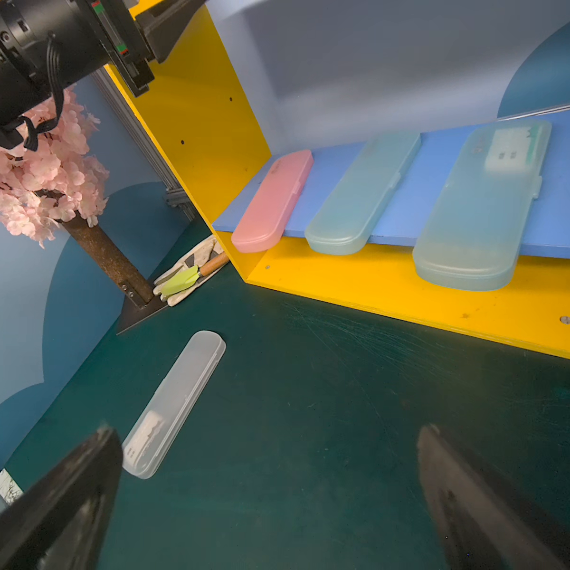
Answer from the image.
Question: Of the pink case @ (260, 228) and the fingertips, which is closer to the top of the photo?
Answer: The pink case @ (260, 228).

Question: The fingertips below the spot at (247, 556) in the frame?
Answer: No.

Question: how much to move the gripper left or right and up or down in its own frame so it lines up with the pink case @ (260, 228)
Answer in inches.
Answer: 0.3 in left and 2.5 in down.

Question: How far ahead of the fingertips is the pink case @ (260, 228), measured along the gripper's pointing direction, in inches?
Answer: 14.0 in.

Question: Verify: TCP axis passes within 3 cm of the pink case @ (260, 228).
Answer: No.

